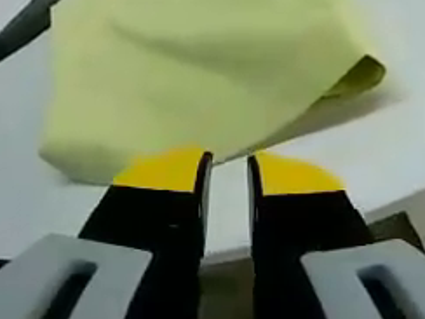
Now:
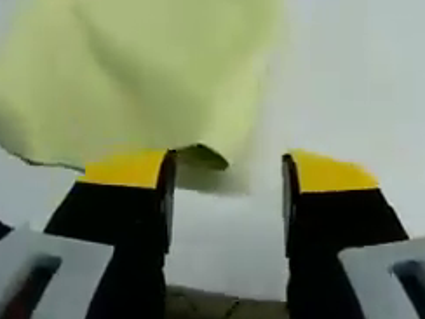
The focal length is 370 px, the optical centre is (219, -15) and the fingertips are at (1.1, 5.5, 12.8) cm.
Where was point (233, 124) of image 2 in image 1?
[368, 43]
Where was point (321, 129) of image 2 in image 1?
[424, 40]
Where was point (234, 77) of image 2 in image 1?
[343, 11]
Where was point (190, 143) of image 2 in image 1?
[353, 63]
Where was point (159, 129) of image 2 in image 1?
[295, 82]
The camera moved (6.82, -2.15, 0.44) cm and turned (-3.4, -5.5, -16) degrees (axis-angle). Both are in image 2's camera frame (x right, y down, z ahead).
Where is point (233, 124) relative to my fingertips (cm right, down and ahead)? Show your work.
Same point in image 1: (368, 43)
Lens distortion: large, but it mostly cancels out here
With the camera's turn undone = (368, 43) rotated by (3.4, 5.5, 16) degrees = (389, 68)
Parallax in x = 389 - 233 = 156 px
Pixels from centre = 389 - 219 = 170 px
Depth = (focal length * move right - pixels from centre * move ahead) / parallax = (370 * 6.82 - 170 * 0.44) / 156 = (2523.4 - 74.8) / 156 = 2448.6 / 156 = 15.7 cm
Right of the camera ~ 0.6 cm
Down from the camera ~ 6.2 cm
Offset = (right, down, depth) - fingertips = (0.6, 6.2, 15.7) - (1.1, 5.5, 12.8) = (-0.5, 0.7, 2.9) cm
If I closed now, would that point be between the fingertips? no
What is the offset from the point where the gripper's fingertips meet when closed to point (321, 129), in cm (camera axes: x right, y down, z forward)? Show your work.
Same point in image 1: (424, 40)
Lens distortion: too large to triangulate
Depth ~ 14.8 cm
Right of the camera ~ 4.4 cm
Down from the camera ~ 6.3 cm
Offset = (right, down, depth) - fingertips = (4.4, 6.3, 14.8) - (1.1, 5.5, 12.8) = (3.3, 0.8, 2.0) cm
If I closed now, would that point be between the fingertips? no
